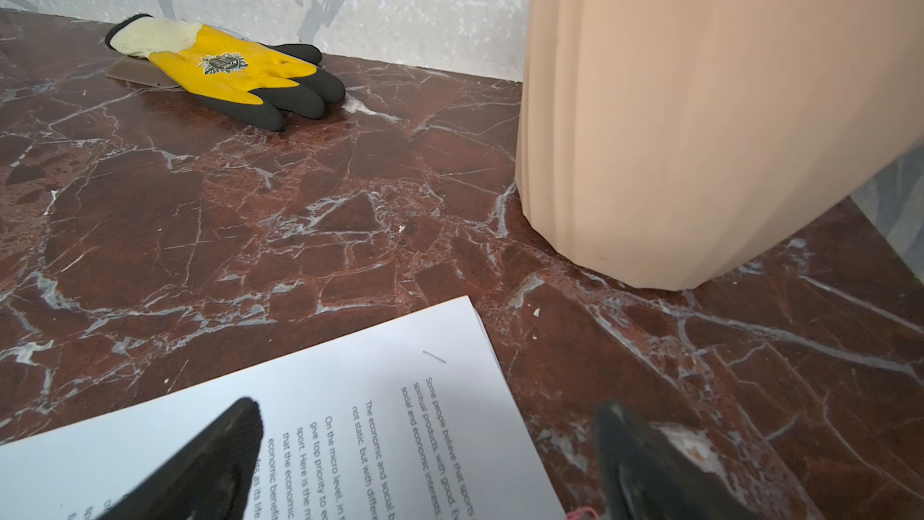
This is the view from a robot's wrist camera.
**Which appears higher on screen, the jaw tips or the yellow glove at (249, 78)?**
the yellow glove at (249, 78)

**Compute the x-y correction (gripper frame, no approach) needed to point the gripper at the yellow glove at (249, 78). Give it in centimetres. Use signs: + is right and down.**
(-17.7, -5.1)

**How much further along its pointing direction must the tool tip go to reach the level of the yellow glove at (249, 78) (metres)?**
0.295

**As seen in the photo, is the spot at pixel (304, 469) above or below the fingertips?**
below

